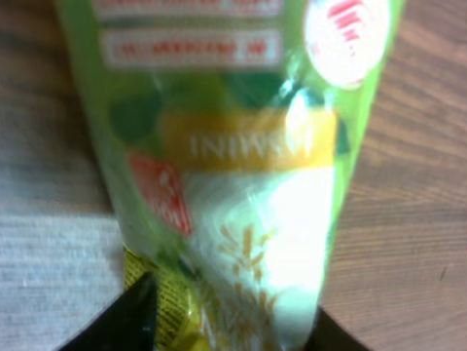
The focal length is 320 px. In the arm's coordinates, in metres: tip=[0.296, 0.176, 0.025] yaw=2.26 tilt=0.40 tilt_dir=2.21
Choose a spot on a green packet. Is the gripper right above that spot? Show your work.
Green packet: at (228, 84)
Where the gripper would land: (180, 230)
Offset right in the picture ~ 0.000 m
Offset up in the picture ~ 0.061 m
Picture right, in the arm's axes = (cos(yaw), sin(yaw)) = (cos(2.26), sin(2.26)) = (-0.636, 0.772)
Picture up, in the arm's axes = (-sin(yaw), cos(yaw)) = (-0.772, -0.636)
Move = offset right * picture right + offset up * picture up = 0.000 * (-0.636, 0.772) + 0.061 * (-0.772, -0.636) = (-0.047, -0.039) m
New position = tip + move = (0.296, 0.176) + (-0.047, -0.039) = (0.249, 0.137) m
Length of the move = sqrt((-0.047)**2 + (-0.039)**2) = 0.061 m
Lined up (within 0.02 m)? 0.061 >= 0.02, so no
